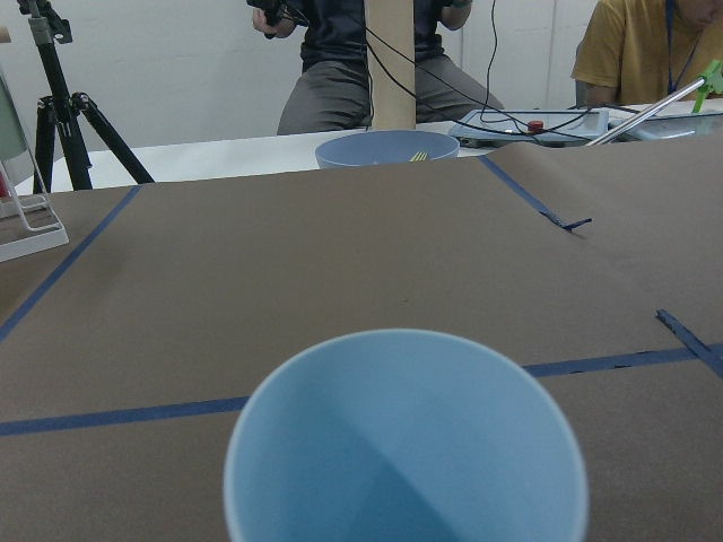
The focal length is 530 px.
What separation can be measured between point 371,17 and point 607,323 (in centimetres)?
96.7

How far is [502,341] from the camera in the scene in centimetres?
29.6

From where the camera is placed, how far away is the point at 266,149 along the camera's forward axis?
1.125 meters

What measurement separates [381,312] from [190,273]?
6.24 inches

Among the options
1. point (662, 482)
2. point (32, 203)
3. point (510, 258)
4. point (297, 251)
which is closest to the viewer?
point (662, 482)

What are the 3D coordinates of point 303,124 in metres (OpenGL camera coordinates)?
(-0.146, 0.372, -1.309)

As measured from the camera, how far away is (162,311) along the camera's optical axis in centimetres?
35.0

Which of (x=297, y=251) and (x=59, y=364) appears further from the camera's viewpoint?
(x=297, y=251)

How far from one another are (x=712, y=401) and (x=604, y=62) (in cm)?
156.8

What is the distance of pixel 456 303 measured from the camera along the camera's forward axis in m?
0.336

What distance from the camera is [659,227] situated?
41.7cm

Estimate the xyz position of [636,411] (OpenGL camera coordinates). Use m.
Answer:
(0.126, -0.063, -0.241)

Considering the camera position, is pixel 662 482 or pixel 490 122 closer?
pixel 662 482

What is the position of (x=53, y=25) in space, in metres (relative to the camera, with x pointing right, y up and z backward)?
(-0.416, 0.336, -0.705)

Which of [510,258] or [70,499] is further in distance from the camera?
[510,258]

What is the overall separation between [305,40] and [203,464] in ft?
4.969

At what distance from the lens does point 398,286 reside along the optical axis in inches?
14.18

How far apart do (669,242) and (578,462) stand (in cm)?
32.4

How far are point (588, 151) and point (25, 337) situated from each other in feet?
1.924

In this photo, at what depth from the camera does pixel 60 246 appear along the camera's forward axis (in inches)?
18.16

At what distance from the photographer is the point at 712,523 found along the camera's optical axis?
189 mm

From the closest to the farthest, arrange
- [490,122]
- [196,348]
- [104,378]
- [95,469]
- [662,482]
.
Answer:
[662,482]
[95,469]
[104,378]
[196,348]
[490,122]

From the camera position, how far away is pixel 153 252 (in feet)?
1.433
